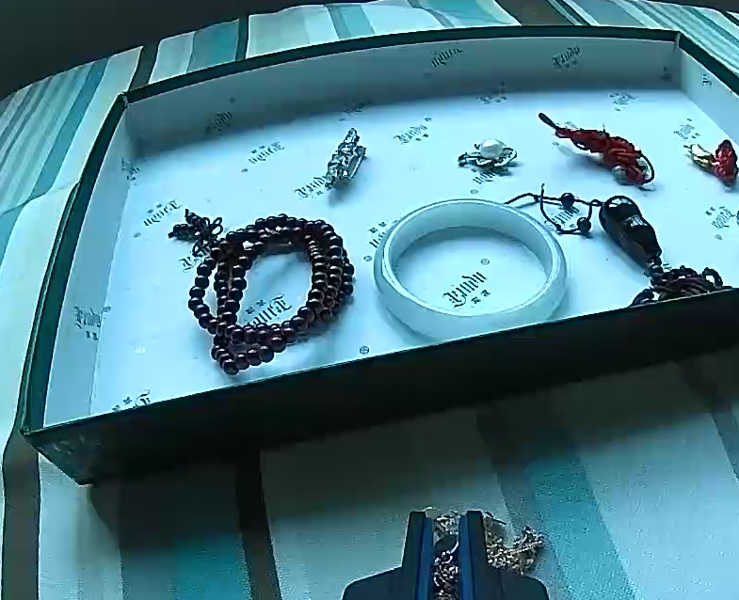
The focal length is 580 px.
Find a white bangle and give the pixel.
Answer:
(469, 268)

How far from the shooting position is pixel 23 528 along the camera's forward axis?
6.27 inches

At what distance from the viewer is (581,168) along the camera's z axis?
25.2cm

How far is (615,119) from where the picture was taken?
283mm

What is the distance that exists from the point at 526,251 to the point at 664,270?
0.182ft

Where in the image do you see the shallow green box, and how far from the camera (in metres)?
(522,368), 0.162 metres

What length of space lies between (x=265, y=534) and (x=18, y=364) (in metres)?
0.135

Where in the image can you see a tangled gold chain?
[502,544]

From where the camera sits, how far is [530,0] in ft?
1.541

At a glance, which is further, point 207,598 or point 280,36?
point 280,36

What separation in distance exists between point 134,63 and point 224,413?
1.367 feet

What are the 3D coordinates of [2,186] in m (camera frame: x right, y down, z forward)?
(-0.256, -0.088, 0.341)

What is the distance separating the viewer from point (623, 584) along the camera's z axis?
0.131 m

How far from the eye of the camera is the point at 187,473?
0.168 m

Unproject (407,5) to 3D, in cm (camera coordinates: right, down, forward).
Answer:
(2.5, -26.2, 46.4)

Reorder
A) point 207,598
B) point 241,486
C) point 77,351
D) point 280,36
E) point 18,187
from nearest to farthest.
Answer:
1. point 207,598
2. point 241,486
3. point 77,351
4. point 18,187
5. point 280,36

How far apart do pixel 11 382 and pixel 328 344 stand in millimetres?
133

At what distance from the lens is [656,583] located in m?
0.130

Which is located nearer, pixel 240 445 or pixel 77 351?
pixel 240 445

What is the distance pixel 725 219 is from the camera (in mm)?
225
